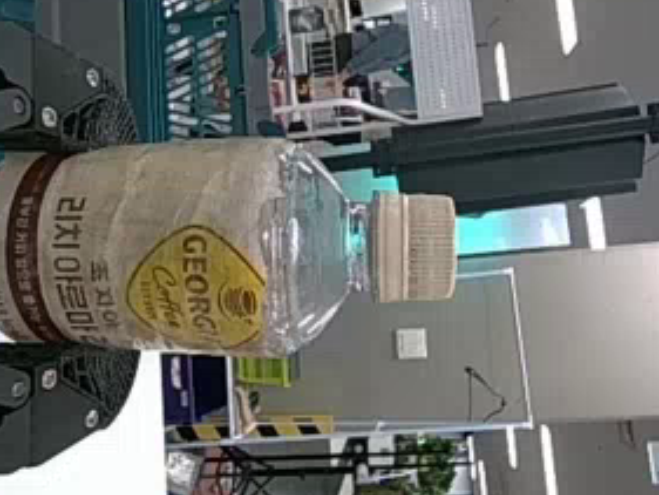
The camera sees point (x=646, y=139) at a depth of 1.4m.
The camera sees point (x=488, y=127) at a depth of 1.5m.
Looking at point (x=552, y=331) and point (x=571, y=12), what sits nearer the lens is point (x=552, y=331).
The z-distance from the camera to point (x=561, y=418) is 2.1m.
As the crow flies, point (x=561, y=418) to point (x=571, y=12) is 3.5m.
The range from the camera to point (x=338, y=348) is 2.2m.
